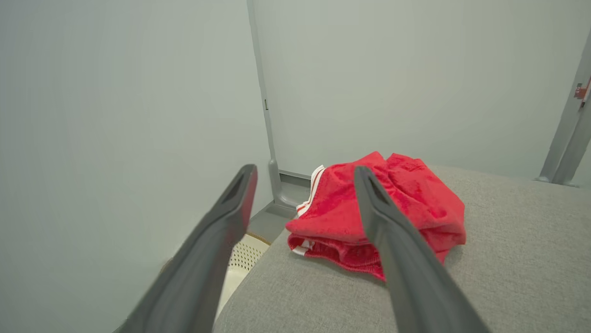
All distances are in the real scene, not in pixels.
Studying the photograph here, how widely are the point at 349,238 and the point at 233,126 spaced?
0.521 meters

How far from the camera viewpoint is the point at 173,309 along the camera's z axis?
5.4 cm

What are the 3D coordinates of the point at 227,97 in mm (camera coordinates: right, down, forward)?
(-186, -190, 643)

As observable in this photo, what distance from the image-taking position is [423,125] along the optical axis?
0.739m

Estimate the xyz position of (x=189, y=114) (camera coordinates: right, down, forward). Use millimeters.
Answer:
(-253, -125, 560)

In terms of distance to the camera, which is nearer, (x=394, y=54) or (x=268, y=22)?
(x=394, y=54)

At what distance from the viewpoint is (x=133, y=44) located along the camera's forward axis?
1.424 feet

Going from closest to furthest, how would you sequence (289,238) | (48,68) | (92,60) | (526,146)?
(289,238) → (48,68) → (92,60) → (526,146)

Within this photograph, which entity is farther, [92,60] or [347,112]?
[347,112]

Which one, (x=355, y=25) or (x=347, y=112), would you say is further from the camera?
(x=347, y=112)

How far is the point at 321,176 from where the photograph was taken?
0.323 metres

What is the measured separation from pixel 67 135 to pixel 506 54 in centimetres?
96.5

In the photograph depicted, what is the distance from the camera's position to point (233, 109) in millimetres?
670

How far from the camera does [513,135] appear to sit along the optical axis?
0.633 m

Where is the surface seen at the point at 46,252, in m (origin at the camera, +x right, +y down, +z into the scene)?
(-0.430, 0.149, 0.389)

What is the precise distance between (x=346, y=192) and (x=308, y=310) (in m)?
0.139

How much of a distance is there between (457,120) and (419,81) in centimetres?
15.9

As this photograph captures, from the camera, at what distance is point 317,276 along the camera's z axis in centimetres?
29.0

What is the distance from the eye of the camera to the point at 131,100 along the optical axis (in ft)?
1.487

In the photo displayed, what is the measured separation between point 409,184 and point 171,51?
52.9cm

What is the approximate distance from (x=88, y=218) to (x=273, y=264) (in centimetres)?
37.8

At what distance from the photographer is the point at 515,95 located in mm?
593

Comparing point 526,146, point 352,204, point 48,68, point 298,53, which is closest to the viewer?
point 352,204
